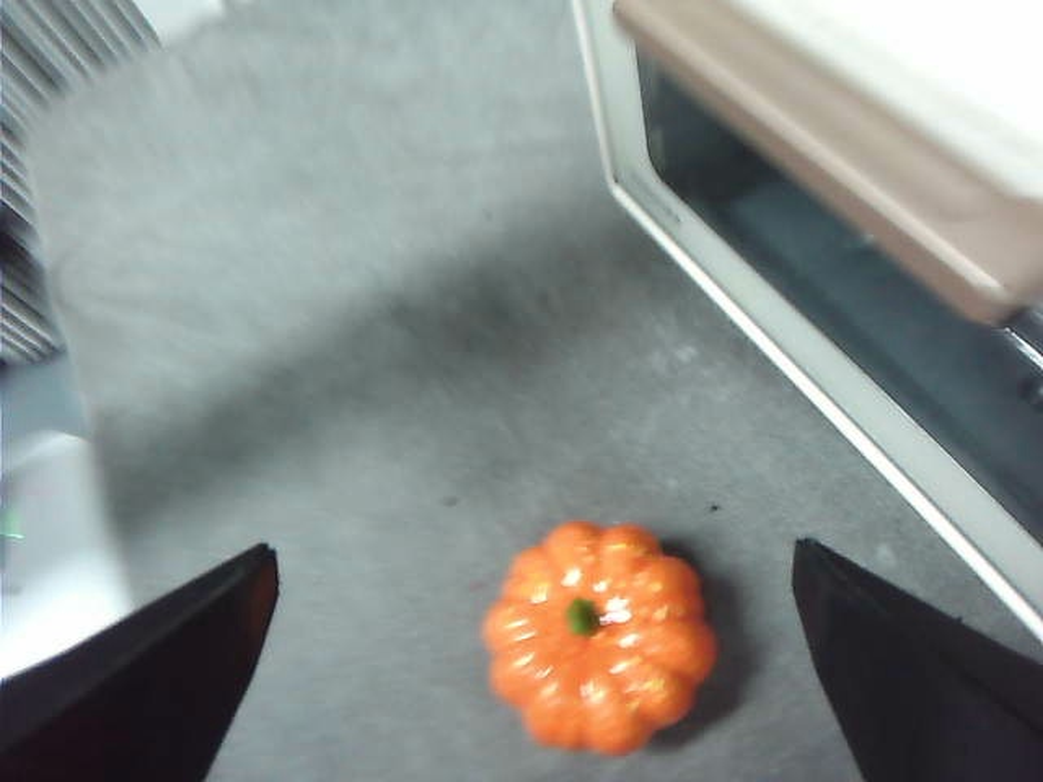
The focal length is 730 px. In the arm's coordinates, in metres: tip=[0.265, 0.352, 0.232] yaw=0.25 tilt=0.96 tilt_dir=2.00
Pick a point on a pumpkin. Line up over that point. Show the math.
Pumpkin: pixel (598, 657)
Spot straight below the gripper: (642, 715)
Error right in the image ≈ -0.013 m
Error up in the image ≈ 0.018 m
Image right, in the arm's axes = (cos(yaw), sin(yaw)) = (cos(0.25), sin(0.25)) = (0.969, 0.247)
Image up, in the arm's axes = (-sin(yaw), cos(yaw)) = (-0.247, 0.969)
Move = error right * image right + error up * image up = -0.013 * (0.969, 0.247) + 0.018 * (-0.247, 0.969) = (-0.017, 0.014) m
Target = tip + move = (0.265, 0.352) + (-0.017, 0.014) = (0.248, 0.366) m
Length of the move = sqrt((-0.017)^2 + 0.014^2) = 0.022 m
Lined up before moving (within 0.02 m)? 0.022 >= 0.02, so no
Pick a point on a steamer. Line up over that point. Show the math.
Steamer: pixel (783, 342)
Spot straight below the gripper: (642, 715)
Error right in the image ≈ 0.070 m
Error up in the image ≈ 0.144 m
Image right, in the arm's axes = (cos(yaw), sin(yaw)) = (cos(0.25), sin(0.25)) = (0.969, 0.247)
Image up, in the arm's axes = (-sin(yaw), cos(yaw)) = (-0.247, 0.969)
Move = error right * image right + error up * image up = 0.070 * (0.969, 0.247) + 0.144 * (-0.247, 0.969) = (0.032, 0.157) m
Target = tip + move = (0.265, 0.352) + (0.032, 0.157) = (0.297, 0.509) m
Length of the move = sqrt(0.032^2 + 0.157^2) = 0.160 m
Lined up before moving (within 0.02 m)? 0.160 >= 0.02, so no
